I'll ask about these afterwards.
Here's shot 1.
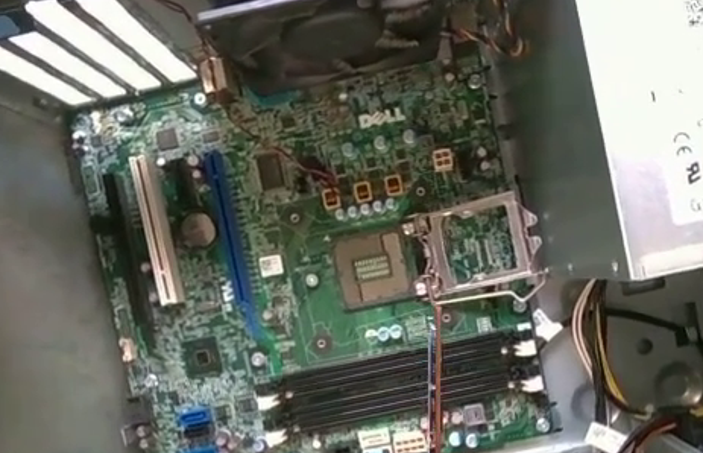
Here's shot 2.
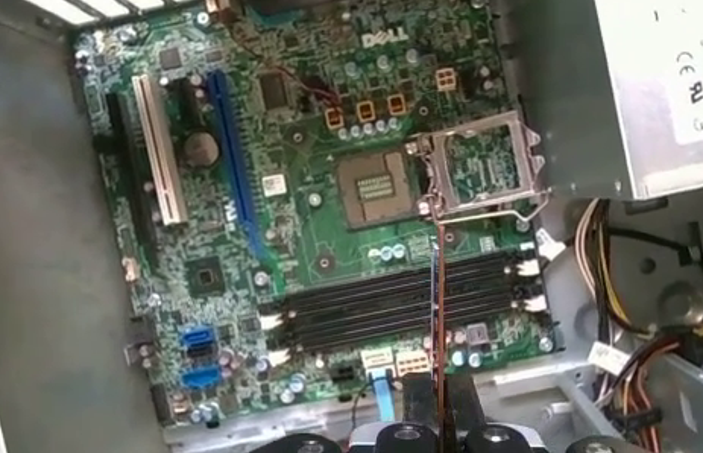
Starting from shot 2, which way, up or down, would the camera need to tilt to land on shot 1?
up

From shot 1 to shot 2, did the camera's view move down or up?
down

